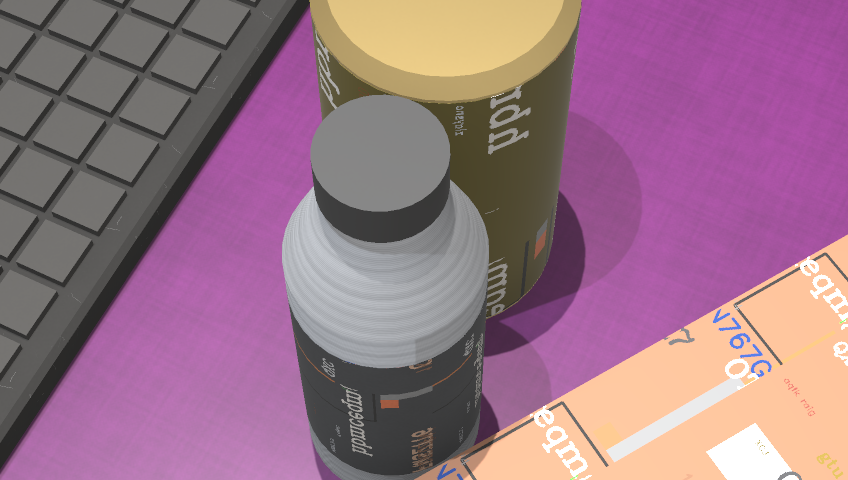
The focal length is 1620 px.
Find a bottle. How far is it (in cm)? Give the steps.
Location: (387, 293)
Endpoints: (286, 287), (487, 287)
Size in pixels = 487 − 286 = 201 px
Real size ≈ 4.7 cm
Distance = focal length × real size ÷ size in pixels = 1620 × 4.7 ÷ 201 = 37.9 cm
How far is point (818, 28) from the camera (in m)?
0.534
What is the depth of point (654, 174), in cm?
50.6
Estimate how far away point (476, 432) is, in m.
0.458
